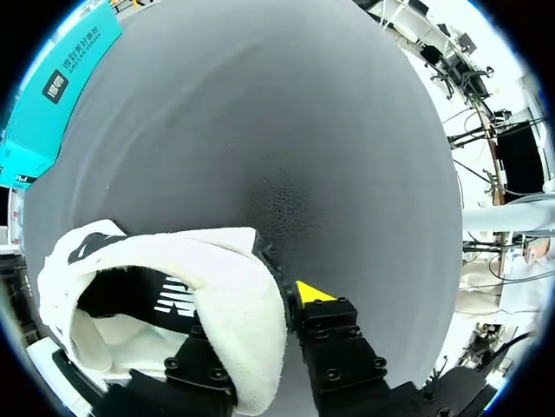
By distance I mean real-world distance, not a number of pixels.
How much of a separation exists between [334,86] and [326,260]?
0.193 metres

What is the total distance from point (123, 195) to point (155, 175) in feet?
0.147

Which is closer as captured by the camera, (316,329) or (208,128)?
(316,329)

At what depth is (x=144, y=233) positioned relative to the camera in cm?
13.8

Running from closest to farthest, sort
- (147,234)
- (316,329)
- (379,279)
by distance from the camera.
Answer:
(316,329)
(147,234)
(379,279)

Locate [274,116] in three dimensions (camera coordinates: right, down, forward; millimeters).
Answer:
(-2, -92, 159)

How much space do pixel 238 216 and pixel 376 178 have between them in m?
0.142

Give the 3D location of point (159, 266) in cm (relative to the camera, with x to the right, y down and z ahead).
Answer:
(-5.1, 2.3, 6.6)

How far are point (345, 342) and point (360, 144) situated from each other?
177 millimetres

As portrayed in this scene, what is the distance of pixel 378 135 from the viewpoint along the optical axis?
0.173 m

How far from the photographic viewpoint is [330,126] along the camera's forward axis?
0.165 metres

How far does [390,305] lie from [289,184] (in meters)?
0.178

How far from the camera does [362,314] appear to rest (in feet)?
0.514

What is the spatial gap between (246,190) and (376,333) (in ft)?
0.705

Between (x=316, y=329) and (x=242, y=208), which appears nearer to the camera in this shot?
(x=316, y=329)

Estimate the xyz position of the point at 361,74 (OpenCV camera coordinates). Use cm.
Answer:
(11.8, -19.2, 18.0)

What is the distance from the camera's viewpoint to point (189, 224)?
14.4cm

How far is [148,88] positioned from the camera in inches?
5.74

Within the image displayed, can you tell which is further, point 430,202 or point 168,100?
point 430,202

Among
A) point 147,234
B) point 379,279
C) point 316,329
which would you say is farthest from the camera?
point 379,279

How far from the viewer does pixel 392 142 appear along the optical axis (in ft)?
0.573

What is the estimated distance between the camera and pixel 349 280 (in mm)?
157

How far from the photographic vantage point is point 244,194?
5.95 inches
